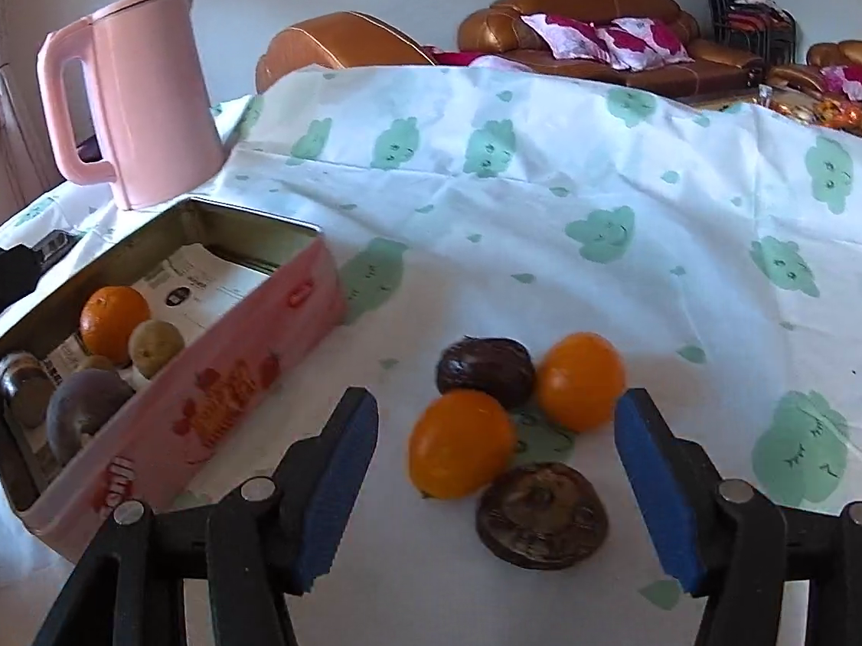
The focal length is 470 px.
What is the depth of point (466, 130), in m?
0.395
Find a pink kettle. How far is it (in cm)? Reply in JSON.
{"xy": [153, 122], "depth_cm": 35.0}
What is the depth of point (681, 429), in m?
0.173
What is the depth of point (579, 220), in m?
0.314
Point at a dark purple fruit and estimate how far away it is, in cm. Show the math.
Position in the image: (497, 367)
Endpoints: (440, 358), (534, 380)
Apparent span = √((534 − 440)² + (380 − 358)²) = 97 px
Real span ≈ 3.6 cm
Depth = focal length × real span / apparent span = 470 × 3.6 / 97 = 17.4 cm
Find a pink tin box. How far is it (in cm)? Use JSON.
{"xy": [162, 436], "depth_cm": 14.1}
